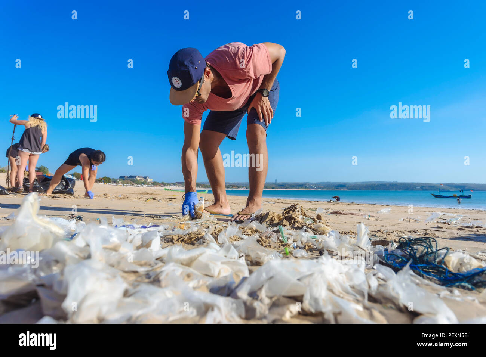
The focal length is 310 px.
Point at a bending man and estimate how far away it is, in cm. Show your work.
Location: (227, 106)
Endpoints: (218, 213), (233, 42)
Size in the image = √((233 − 218)² + (213 − 42)²) = 172 px
Real size ≈ 96.2 cm
Depth = focal length × real size / size in the image = 310 × 96.2 / 172 = 173.4 cm
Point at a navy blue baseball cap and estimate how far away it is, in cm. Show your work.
Location: (185, 74)
Endpoints: (179, 105), (191, 47)
Size in the image = √((191 − 179)² + (105 − 47)²) = 59 px
Real size ≈ 26.7 cm
Depth = focal length × real size / size in the image = 310 × 26.7 / 59 = 140.3 cm
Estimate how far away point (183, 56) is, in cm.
138.3
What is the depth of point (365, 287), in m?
0.778
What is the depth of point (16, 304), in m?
0.699
